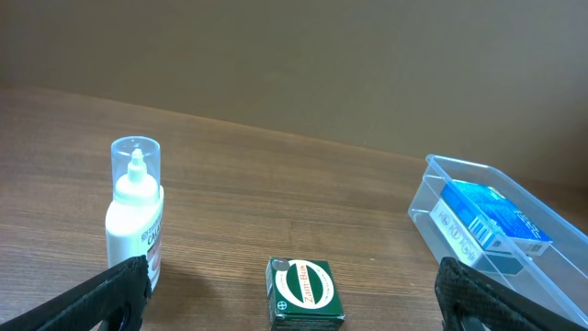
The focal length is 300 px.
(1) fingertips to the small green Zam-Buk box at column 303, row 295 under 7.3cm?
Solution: No
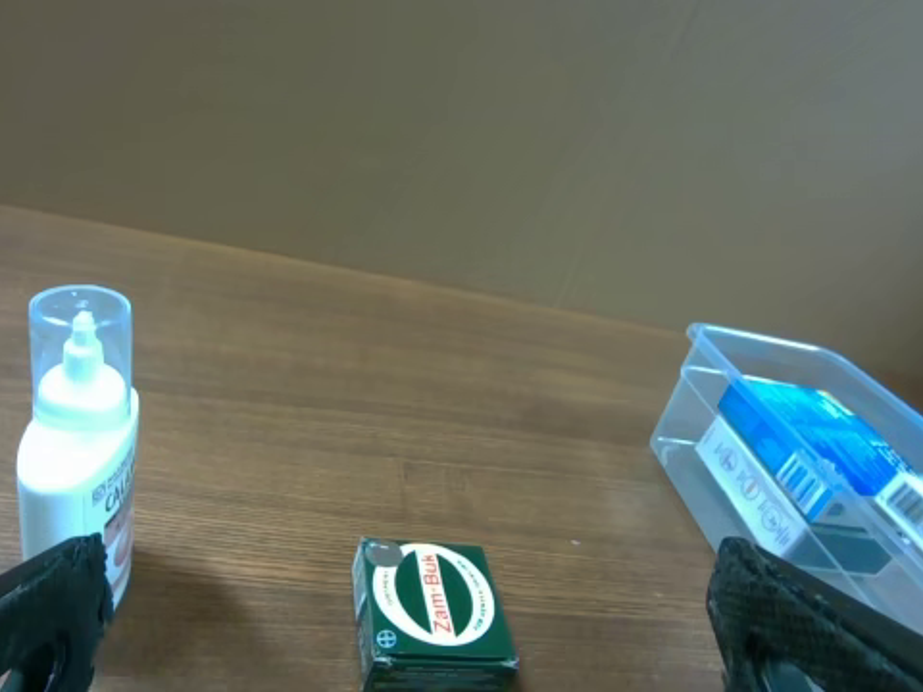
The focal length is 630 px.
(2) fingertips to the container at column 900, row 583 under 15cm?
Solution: No
